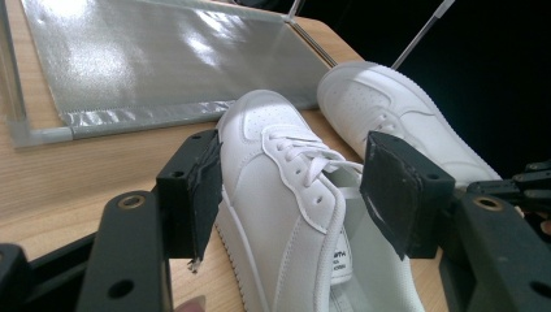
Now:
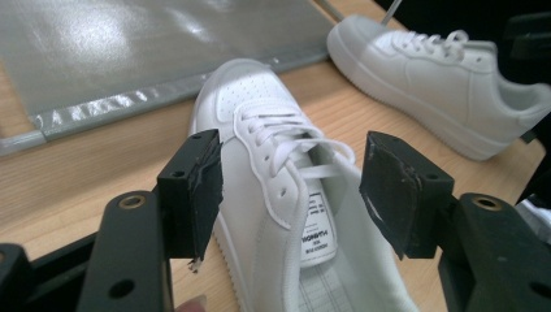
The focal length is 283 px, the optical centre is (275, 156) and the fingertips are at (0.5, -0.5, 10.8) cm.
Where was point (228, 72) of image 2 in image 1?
[253, 99]
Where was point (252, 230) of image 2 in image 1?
[280, 238]
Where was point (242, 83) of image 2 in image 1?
[267, 110]
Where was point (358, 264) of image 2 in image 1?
[373, 289]
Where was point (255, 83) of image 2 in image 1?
[278, 112]
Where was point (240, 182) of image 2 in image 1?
[269, 194]
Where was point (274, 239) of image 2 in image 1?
[309, 244]
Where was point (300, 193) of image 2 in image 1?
[338, 200]
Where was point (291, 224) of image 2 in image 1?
[328, 228]
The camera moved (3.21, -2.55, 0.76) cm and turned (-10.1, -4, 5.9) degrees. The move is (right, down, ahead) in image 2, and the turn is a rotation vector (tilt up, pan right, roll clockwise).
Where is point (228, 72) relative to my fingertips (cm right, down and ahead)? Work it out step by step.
Match in image 1: (253, 99)
Lens distortion: small
Without the rotation = (253, 99) rotated by (10.1, 4, -5.9) degrees = (264, 47)
Shift in x = 264 - 228 = 36 px
Pixels from centre = 264 - 275 = -11 px
Depth = (focal length * move right - pixels from centre * move ahead) / shift = (283 * 3.21 - (-11) * 0.76) / 36 = (908.43 - (-8.36)) / 36 = 916.79 / 36 = 25.5 cm
Right of the camera = (x - centre x) * depth / focal length = (228 - 275) * 25.5 / 283 = -4.2 cm
Down from the camera = (y - centre y) * depth / focal length = (72 - 156) * 25.5 / 283 = -7.6 cm
From the fingertips = (right, down, depth) - fingertips = (-4.2, -7.6, 25.5) - (0.5, -0.5, 10.8) = (-4.7, -7.1, 14.7) cm
If I closed now, would that point be between the fingertips? no
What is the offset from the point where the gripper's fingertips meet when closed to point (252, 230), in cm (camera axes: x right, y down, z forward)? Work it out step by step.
Match in image 1: (280, 238)
Lens distortion: small
Without the rotation = (280, 238) rotated by (10.1, 4, -5.9) degrees = (305, 184)
Shift in x = 305 - 252 = 53 px
Pixels from centre = 305 - 275 = 30 px
Depth = (focal length * move right - pixels from centre * move ahead) / shift = (283 * 3.21 - 30 * 0.76) / 53 = (908.43 - 22.8) / 53 = 885.63 / 53 = 16.7 cm
Right of the camera = (x - centre x) * depth / focal length = (252 - 275) * 16.7 / 283 = -1.4 cm
Down from the camera = (y - centre y) * depth / focal length = (230 - 156) * 16.7 / 283 = 4.4 cm
From the fingertips = (right, down, depth) - fingertips = (-1.4, 4.4, 16.7) - (0.5, -0.5, 10.8) = (-1.9, 4.9, 5.9) cm
If I closed now, would that point be between the fingertips? no
